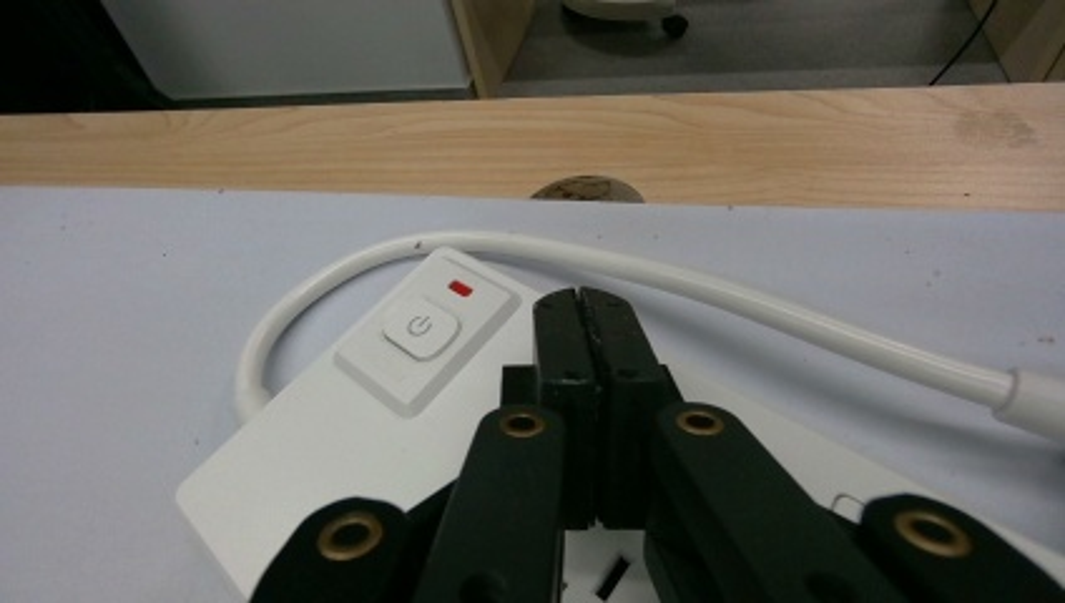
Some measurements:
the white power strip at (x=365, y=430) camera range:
11.3 cm
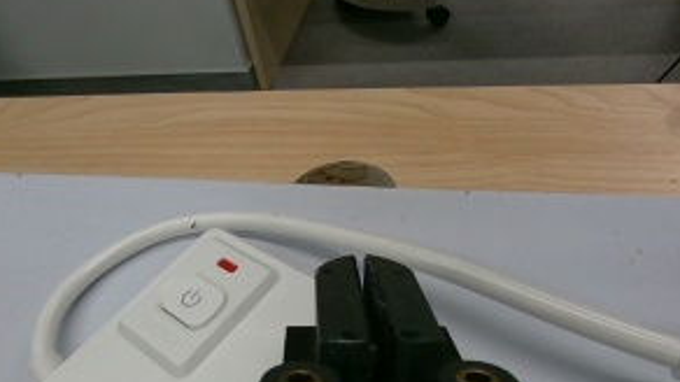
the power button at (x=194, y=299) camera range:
13.5 cm
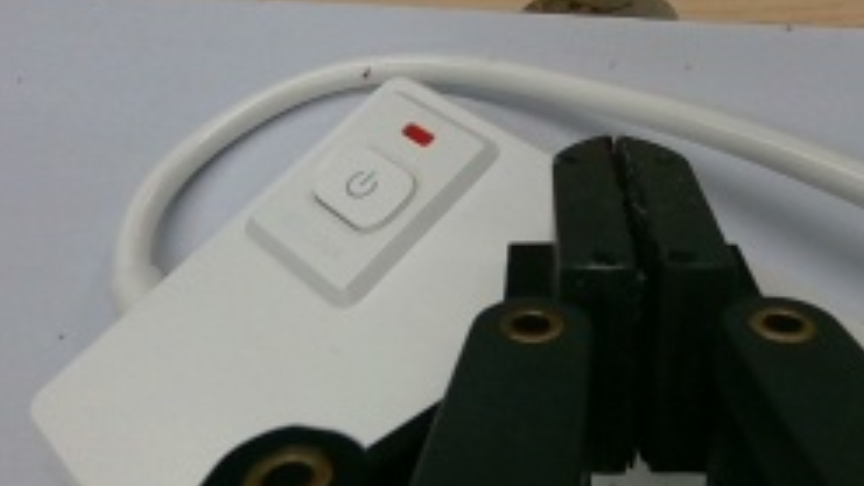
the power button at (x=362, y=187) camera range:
13.0 cm
